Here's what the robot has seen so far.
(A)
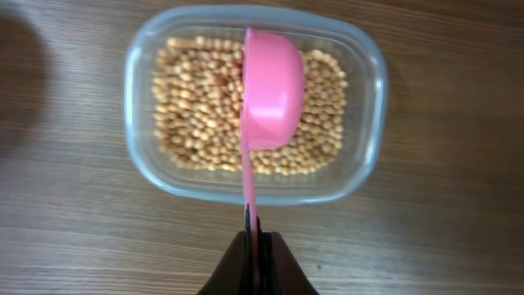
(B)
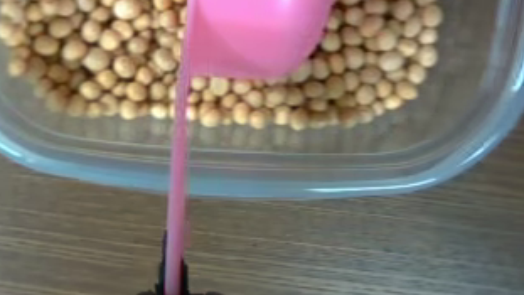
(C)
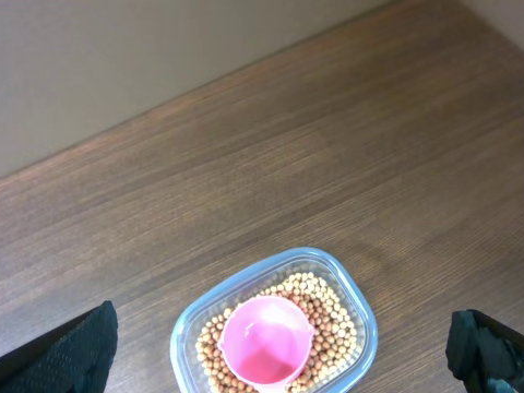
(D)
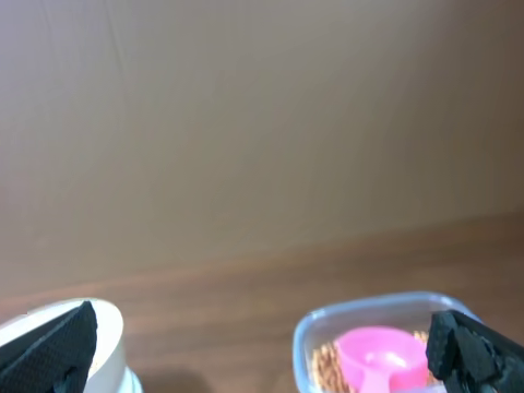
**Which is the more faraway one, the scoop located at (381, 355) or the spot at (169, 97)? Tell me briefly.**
The spot at (169, 97) lies farther out.

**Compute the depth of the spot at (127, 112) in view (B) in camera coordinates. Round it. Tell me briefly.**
Roughly 17 centimetres from the viewpoint.

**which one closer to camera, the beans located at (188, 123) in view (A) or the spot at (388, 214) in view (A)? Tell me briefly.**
The beans located at (188, 123) in view (A) is nearer.

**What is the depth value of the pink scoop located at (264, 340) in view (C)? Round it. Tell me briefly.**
Roughly 31 centimetres from the viewpoint.

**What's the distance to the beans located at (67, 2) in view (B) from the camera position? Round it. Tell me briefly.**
Close to 16 centimetres.

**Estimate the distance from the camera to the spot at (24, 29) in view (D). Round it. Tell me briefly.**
It's about 55 centimetres away.

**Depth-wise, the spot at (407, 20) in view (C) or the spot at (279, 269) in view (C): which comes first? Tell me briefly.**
The spot at (279, 269) in view (C), I think.

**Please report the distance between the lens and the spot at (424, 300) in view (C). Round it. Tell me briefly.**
The spot at (424, 300) in view (C) sits about 34 centimetres away.

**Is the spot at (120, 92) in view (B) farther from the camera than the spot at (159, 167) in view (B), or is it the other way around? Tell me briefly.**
The spot at (120, 92) in view (B) is farther.

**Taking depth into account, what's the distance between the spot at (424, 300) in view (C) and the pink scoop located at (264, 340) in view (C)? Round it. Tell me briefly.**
It comes to 17 centimetres.

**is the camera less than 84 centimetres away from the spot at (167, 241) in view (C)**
yes

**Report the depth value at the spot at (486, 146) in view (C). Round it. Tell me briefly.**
About 41 centimetres.

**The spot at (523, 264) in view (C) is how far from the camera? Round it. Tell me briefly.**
35 centimetres from the camera.

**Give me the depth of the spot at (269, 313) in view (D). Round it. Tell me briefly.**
It's roughly 48 centimetres from the lens.

